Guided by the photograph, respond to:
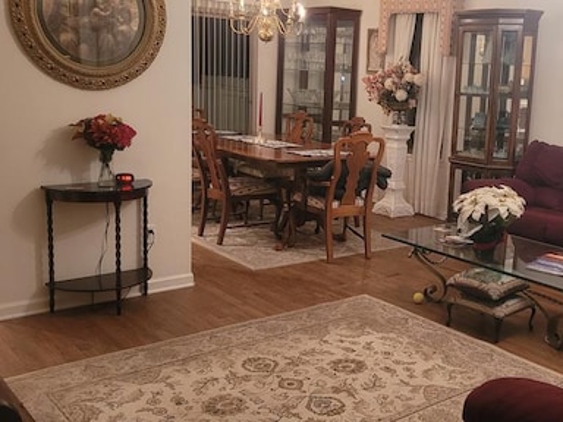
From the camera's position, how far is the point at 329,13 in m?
7.62

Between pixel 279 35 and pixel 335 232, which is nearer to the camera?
pixel 335 232

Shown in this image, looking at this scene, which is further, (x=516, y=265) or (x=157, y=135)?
(x=157, y=135)

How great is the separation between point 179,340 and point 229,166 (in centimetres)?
274

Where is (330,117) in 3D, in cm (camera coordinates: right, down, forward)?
(54, -102, 786)

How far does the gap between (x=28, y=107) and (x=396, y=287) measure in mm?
2460

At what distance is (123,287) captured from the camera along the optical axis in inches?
162

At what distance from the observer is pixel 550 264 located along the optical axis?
3.70 m

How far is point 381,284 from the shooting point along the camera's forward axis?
187 inches

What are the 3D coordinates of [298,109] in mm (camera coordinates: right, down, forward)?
(198, -1177, 8294)

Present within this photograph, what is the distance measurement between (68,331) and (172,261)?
2.93ft

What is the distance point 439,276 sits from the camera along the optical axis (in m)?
4.24

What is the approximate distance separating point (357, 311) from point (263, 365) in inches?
37.7

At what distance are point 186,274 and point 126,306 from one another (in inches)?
20.3

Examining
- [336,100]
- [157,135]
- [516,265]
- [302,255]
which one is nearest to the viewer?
[516,265]

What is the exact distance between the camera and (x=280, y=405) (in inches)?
118

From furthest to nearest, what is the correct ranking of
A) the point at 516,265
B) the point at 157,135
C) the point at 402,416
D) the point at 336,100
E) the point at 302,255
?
the point at 336,100 → the point at 302,255 → the point at 157,135 → the point at 516,265 → the point at 402,416

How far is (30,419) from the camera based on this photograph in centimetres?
233

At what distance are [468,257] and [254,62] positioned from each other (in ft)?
16.9

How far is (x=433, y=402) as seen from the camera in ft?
9.86

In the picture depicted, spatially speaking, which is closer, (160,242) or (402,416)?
(402,416)

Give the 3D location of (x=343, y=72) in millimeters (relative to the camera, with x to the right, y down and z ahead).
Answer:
(680, -1511, 7783)

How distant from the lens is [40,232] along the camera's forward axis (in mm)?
4099
